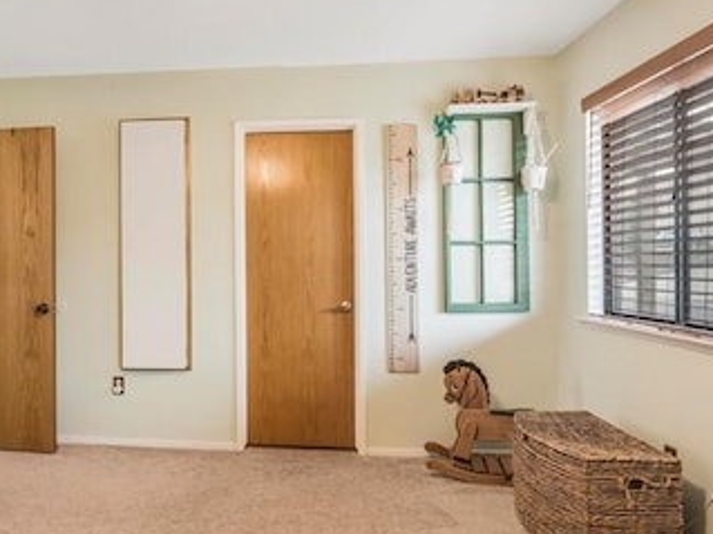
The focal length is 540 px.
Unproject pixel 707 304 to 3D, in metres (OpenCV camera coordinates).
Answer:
(1.31, 0.15, 2.52)

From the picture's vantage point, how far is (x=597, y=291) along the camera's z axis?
321cm

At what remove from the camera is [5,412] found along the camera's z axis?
2.96 m

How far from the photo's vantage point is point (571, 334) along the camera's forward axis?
11.2 feet

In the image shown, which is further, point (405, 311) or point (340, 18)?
point (405, 311)

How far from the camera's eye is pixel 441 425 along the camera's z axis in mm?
3483

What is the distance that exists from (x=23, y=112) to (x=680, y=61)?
346cm

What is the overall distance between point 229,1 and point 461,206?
1.80 metres

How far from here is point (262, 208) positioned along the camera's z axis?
135 inches

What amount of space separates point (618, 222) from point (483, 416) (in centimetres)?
120

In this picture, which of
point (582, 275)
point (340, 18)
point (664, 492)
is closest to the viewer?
point (664, 492)

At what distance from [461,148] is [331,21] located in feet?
3.74

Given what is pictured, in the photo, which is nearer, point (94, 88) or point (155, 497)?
point (155, 497)

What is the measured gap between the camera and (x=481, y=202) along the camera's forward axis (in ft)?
11.5

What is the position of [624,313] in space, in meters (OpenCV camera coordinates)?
(1.24, 0.23, 3.05)

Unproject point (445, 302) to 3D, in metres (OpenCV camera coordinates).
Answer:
(0.48, 0.22, 3.46)

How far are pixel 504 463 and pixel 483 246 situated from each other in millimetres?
1227

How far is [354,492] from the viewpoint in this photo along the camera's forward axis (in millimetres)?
2812

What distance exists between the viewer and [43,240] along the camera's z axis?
3.00 metres

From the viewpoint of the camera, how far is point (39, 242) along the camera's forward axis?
300 centimetres

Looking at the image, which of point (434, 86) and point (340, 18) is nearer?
point (340, 18)

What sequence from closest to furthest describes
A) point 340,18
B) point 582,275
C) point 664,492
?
1. point 664,492
2. point 340,18
3. point 582,275

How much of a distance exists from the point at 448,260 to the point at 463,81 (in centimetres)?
107
